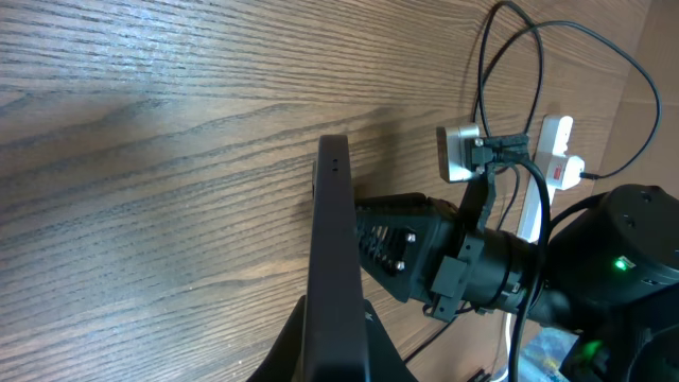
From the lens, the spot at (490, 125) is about 16.9 in away.
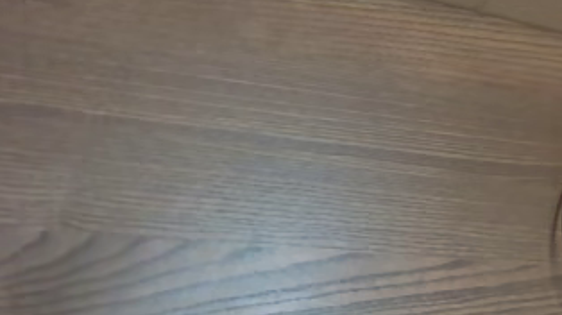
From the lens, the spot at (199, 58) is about 19.5 in away.
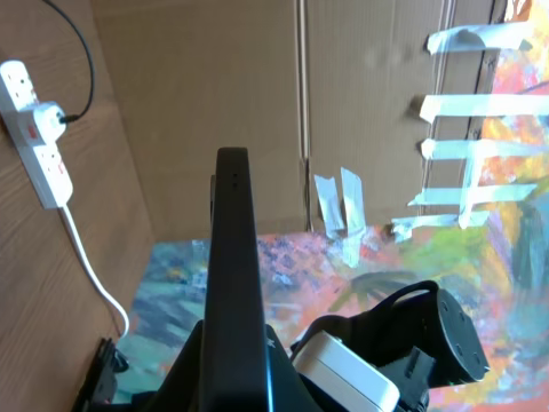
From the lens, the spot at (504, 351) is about 53.1 in away.
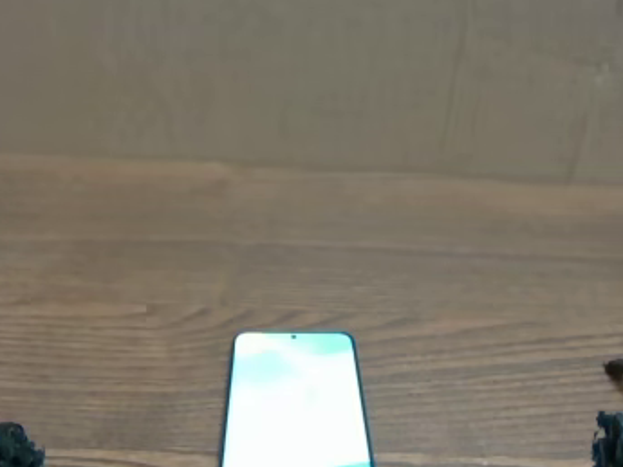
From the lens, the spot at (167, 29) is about 22.3 in away.
